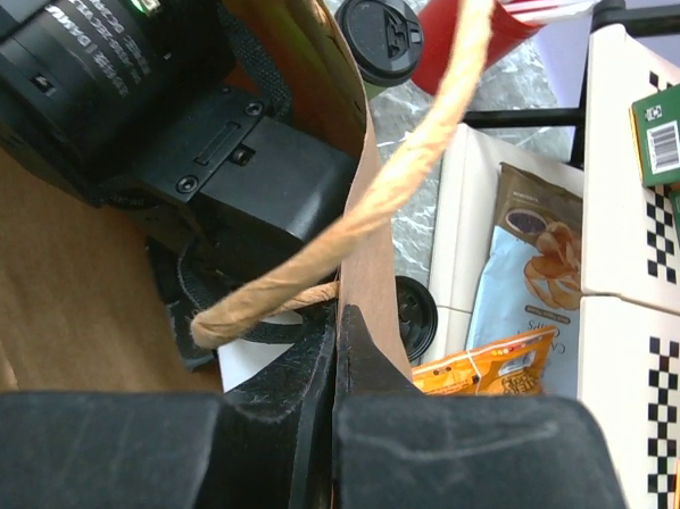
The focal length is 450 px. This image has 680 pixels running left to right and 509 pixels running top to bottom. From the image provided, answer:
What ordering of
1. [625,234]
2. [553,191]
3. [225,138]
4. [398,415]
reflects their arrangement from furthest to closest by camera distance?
[553,191] > [625,234] > [225,138] > [398,415]

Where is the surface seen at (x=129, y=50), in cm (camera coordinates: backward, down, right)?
(-12.8, -5.8, -6.0)

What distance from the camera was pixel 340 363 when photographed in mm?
94

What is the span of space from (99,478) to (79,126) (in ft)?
0.396

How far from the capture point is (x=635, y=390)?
1.025 ft

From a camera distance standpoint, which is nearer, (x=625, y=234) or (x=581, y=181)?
(x=625, y=234)

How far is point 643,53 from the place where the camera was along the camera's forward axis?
1.231ft

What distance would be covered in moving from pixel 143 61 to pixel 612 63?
0.375 m

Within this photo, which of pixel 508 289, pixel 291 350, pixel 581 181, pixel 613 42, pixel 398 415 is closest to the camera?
pixel 398 415

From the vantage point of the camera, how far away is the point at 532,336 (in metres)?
0.454

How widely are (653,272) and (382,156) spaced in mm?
299

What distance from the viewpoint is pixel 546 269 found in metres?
0.523

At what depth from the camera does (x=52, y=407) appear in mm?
35

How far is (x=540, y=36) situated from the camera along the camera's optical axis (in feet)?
2.209

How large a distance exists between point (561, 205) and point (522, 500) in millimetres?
584

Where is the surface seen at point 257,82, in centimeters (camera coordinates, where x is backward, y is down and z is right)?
(-17.6, -6.7, -3.2)

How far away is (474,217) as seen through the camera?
0.532 meters

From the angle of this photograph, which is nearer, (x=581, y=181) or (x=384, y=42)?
(x=384, y=42)

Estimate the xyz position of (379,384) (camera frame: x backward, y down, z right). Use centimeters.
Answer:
(-8.1, 2.4, 0.7)

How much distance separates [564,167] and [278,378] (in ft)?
2.037

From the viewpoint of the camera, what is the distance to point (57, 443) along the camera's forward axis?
0.107ft

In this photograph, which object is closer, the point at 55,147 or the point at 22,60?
the point at 22,60

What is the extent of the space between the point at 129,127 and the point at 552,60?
706 mm
